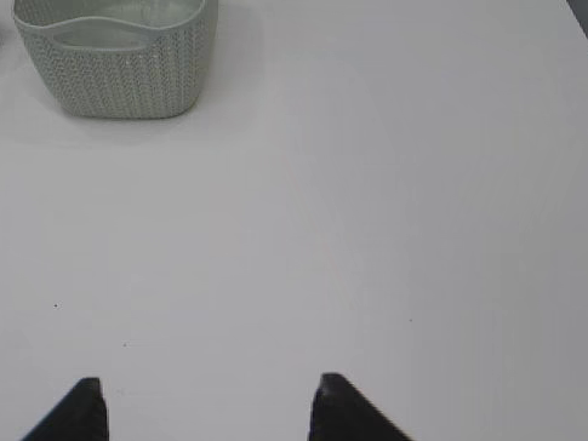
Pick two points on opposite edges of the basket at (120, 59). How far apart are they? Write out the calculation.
Real size ≈ 13.8 cm
Opposite edges: (32, 59), (209, 59)
Apparent size = 209 - 32 = 177 px
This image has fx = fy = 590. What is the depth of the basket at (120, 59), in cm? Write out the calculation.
Distance from the camera = focal length * real size / apparent size = 590 * 13.8 / 177 = 46.0 cm
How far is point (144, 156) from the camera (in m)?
0.48
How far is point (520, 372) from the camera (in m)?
0.36
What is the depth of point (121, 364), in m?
0.37
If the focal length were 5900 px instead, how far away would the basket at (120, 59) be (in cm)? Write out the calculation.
Distance from the camera = focal length * real size / apparent size = 5900 * 13.8 / 177 = 460.0 cm
